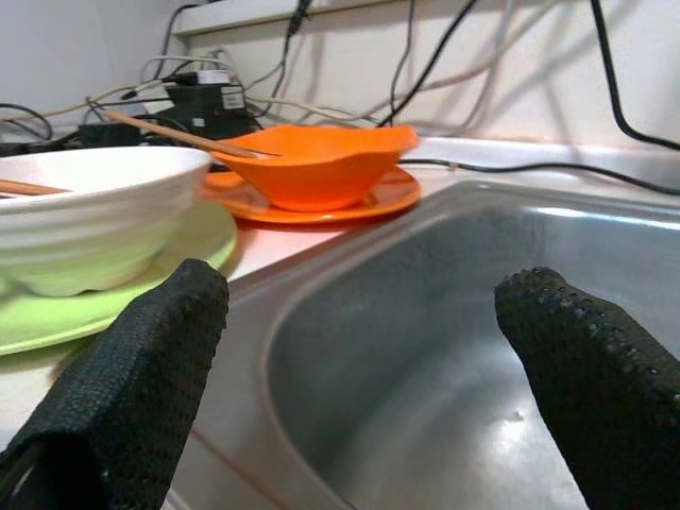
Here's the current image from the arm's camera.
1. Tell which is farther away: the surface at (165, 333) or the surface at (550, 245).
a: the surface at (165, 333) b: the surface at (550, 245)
b
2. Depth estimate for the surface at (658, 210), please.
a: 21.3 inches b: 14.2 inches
b
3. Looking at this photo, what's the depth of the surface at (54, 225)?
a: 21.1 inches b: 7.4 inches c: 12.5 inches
b
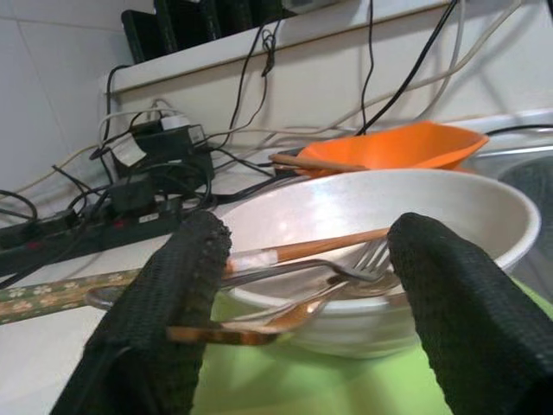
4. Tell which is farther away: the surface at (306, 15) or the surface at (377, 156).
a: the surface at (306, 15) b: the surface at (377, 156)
a
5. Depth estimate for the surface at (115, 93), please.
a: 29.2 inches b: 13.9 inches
a
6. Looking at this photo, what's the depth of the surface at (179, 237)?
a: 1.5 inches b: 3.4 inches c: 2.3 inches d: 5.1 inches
b
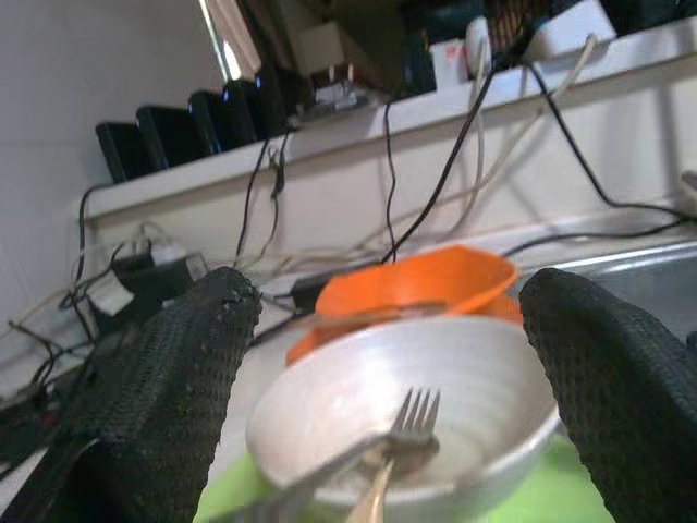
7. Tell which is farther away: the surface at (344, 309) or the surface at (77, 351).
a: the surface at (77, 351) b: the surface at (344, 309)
a
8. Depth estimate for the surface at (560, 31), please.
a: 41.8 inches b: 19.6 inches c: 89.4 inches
b
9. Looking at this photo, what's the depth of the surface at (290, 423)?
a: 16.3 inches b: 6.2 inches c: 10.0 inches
c
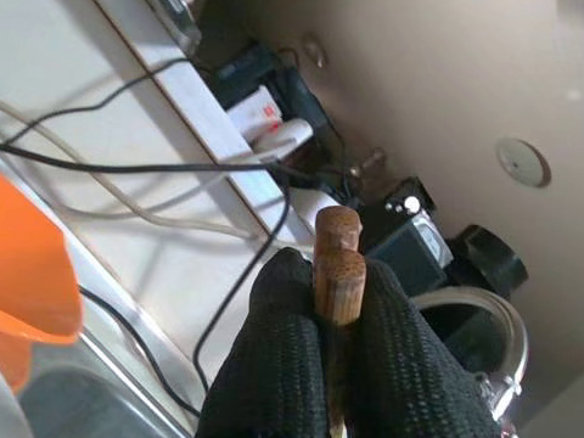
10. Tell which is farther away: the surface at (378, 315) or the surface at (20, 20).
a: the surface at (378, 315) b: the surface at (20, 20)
b
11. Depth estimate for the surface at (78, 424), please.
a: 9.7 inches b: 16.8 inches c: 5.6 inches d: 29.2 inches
b
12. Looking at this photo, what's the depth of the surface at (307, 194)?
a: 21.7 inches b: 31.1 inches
a
